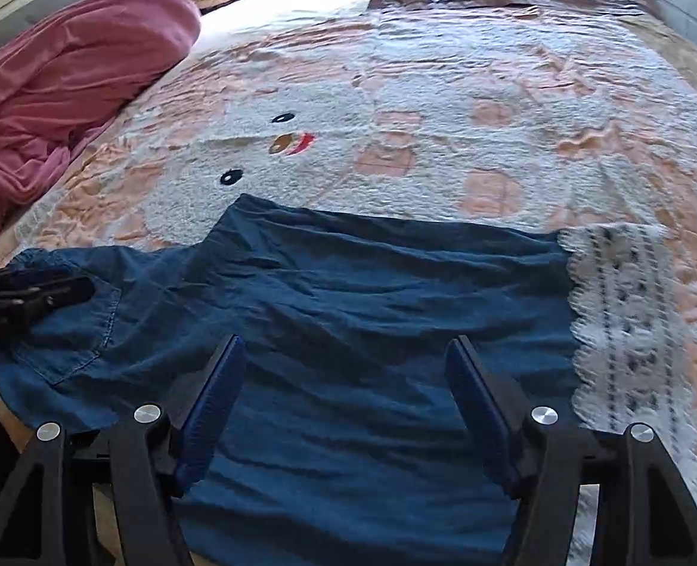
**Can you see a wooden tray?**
nope

